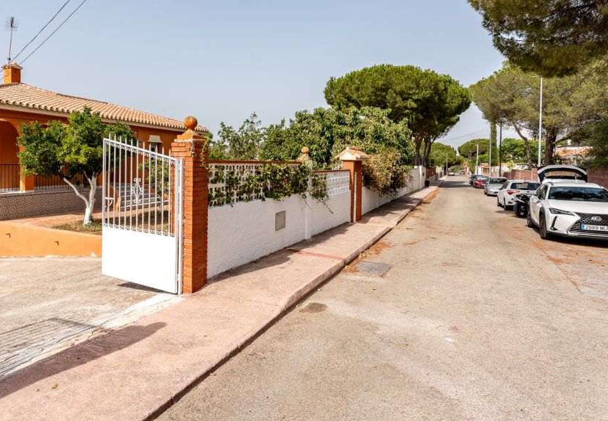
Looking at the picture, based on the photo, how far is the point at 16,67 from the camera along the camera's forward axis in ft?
62.9

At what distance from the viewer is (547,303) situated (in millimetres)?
6479

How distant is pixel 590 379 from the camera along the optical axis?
13.9 feet

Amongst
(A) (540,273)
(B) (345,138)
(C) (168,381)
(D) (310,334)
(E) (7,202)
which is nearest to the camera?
(C) (168,381)

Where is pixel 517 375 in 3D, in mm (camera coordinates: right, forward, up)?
(1826, 4230, -1424)

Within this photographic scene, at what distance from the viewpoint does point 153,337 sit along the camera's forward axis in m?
4.33

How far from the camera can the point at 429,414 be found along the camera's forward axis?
3482 mm

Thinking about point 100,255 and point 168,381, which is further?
point 100,255

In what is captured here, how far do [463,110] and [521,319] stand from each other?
35407mm

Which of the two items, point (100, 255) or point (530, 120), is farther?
point (530, 120)

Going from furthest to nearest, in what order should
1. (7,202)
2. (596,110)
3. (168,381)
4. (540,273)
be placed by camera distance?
1. (596,110)
2. (7,202)
3. (540,273)
4. (168,381)

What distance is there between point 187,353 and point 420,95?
101 ft

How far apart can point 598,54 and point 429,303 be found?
1076cm

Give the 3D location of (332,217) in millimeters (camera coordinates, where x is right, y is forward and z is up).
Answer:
(695, 11967, -156)

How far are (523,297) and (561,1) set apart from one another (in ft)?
31.0

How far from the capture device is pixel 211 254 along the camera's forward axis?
21.0 feet

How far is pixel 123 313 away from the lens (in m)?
5.10

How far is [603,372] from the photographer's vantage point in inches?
174

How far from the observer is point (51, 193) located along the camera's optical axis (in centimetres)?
1381

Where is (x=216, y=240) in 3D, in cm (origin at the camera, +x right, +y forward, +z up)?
(-139, 648, -45)

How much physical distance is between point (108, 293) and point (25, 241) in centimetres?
623

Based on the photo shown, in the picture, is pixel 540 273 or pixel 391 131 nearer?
pixel 540 273

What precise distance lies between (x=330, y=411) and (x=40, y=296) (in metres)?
4.94
